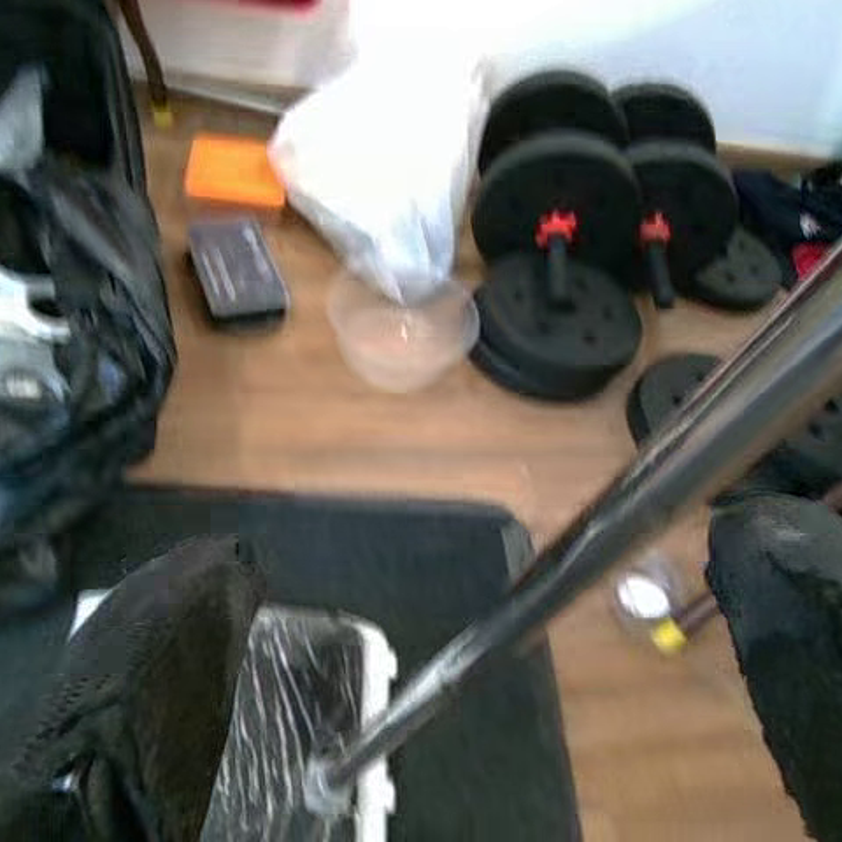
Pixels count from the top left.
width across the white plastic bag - 25.1 centimeters
